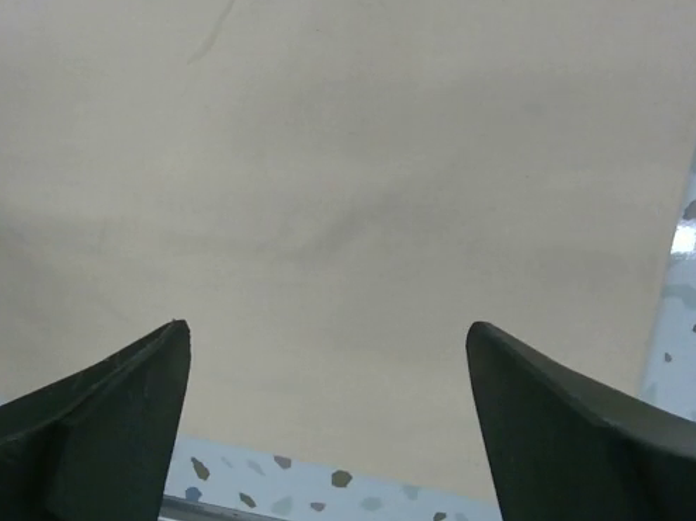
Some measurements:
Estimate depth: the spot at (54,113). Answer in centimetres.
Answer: ~31.0 centimetres.
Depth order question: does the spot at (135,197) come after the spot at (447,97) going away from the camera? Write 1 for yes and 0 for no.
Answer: 1
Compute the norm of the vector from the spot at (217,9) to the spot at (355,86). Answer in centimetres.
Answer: ~7.8 centimetres.
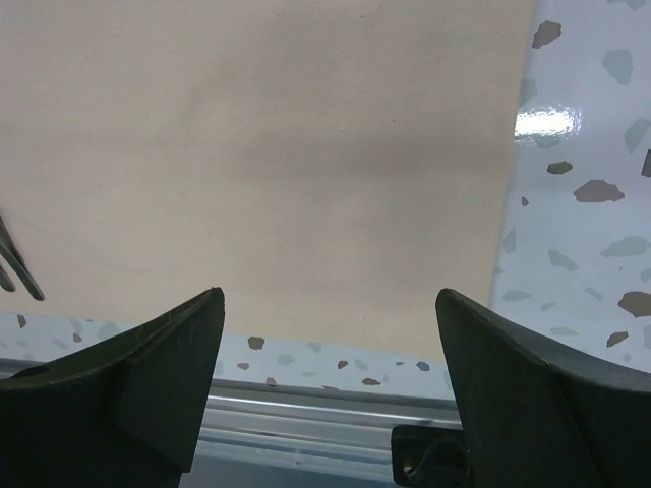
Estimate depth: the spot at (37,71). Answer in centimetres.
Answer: ~20.5 centimetres.
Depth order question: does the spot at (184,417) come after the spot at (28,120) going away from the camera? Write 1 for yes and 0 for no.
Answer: 0
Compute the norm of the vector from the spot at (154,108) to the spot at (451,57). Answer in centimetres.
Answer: ~14.6 centimetres.
